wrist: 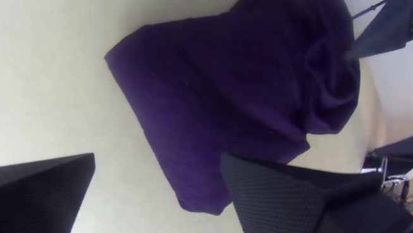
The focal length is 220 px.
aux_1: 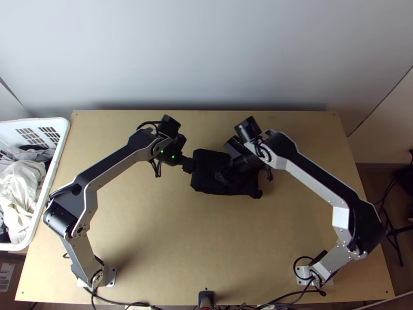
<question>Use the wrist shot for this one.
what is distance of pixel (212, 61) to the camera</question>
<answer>Roughly 15.5 centimetres.</answer>
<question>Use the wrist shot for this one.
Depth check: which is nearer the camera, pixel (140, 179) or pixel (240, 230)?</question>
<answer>Closer: pixel (140, 179)</answer>
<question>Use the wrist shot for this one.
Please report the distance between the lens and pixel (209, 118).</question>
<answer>That's 15.0 centimetres.</answer>
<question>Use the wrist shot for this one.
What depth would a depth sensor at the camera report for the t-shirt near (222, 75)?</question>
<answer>15.7 centimetres.</answer>
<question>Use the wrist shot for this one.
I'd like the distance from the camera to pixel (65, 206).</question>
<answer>About 7.0 centimetres.</answer>
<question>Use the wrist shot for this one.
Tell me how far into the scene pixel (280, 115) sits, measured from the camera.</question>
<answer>It's about 17.1 centimetres away.</answer>
